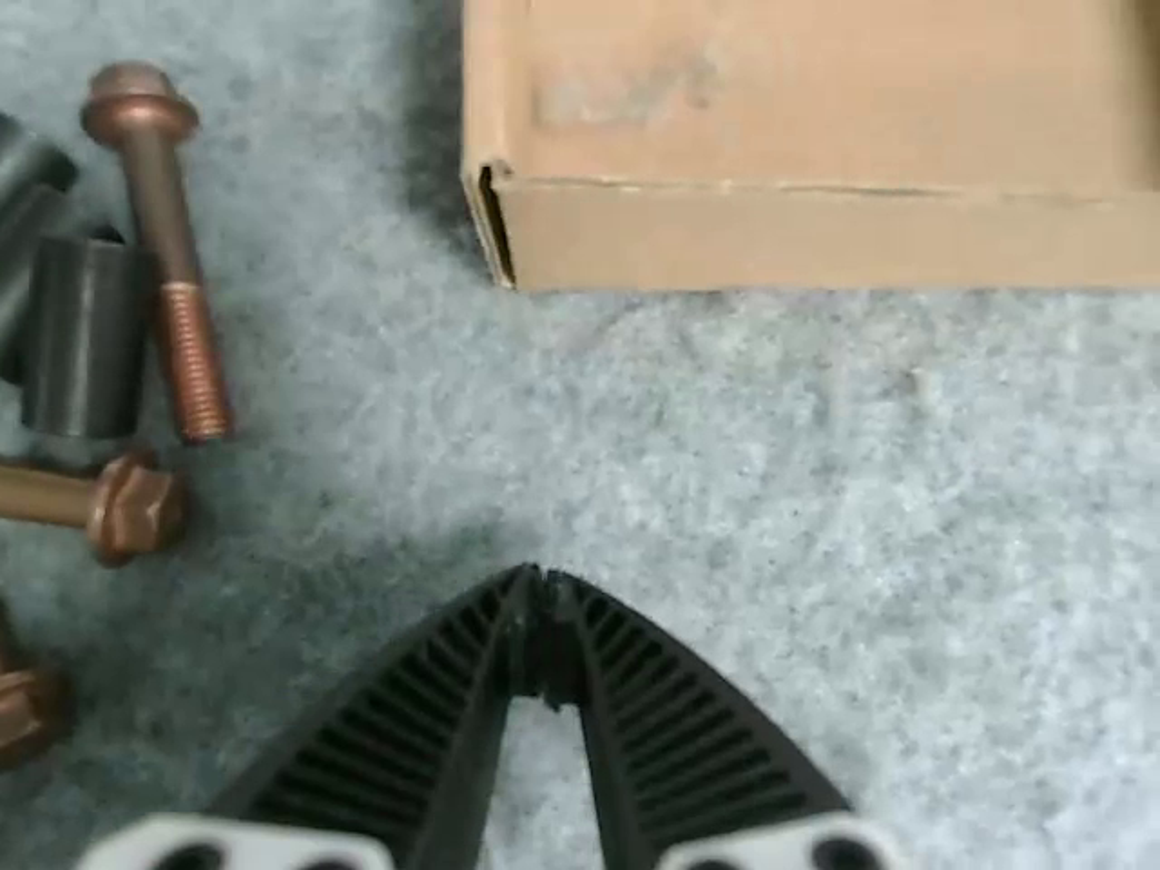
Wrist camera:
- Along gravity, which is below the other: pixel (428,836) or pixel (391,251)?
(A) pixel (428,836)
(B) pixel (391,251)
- B
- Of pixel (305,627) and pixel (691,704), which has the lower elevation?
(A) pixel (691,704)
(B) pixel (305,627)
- B
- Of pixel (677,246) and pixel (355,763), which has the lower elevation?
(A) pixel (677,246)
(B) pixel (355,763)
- A
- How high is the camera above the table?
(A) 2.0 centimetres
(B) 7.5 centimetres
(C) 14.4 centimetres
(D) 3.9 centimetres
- C
